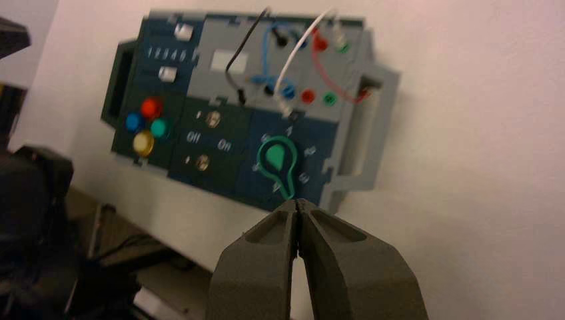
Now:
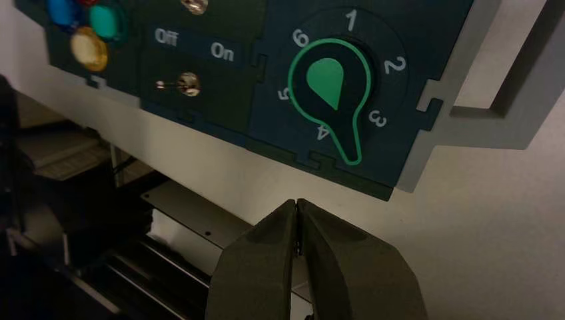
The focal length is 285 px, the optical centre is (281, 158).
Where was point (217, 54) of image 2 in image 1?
[220, 147]
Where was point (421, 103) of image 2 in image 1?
[323, 169]
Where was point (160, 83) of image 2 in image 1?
[188, 158]
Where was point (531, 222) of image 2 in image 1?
[417, 258]
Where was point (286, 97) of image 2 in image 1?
[256, 168]
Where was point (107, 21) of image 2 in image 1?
[160, 127]
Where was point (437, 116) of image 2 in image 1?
[331, 175]
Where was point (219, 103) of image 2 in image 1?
[219, 173]
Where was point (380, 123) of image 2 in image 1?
[306, 179]
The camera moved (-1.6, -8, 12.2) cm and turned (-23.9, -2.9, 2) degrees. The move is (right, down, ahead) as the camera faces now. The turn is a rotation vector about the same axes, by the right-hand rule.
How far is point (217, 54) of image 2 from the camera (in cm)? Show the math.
Match in image 1: (220, 147)
Lens distortion: small
With the camera's turn undone = (220, 147) rotated by (23.9, 2.9, -2) degrees = (227, 21)
Disparity in y = 21 - 54 = -33 px
Pixels from centre = 21 - 158 = -137 px
Depth = (focal length * move down - pixels from centre * move ahead) / disparity = (285 * (-8) - (-137) * 12.2) / (-33) = (-2280 - (-1671.4)) / (-33) = -608.6 / (-33) = 18.4 cm
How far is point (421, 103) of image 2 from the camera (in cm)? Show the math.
Match in image 1: (323, 169)
Lens distortion: small
With the camera's turn undone = (323, 169) rotated by (23.9, 2.9, -2) degrees = (340, 42)
Disparity in x = 340 - 421 = -81 px
Pixels from centre = 340 - 281 = 59 px
Depth = (focal length * move right - pixels from centre * move ahead) / disparity = (285 * (-1.6) - 59 * 12.2) / (-81) = (-456 - 719.8) / (-81) = -1175.8 / (-81) = 14.5 cm
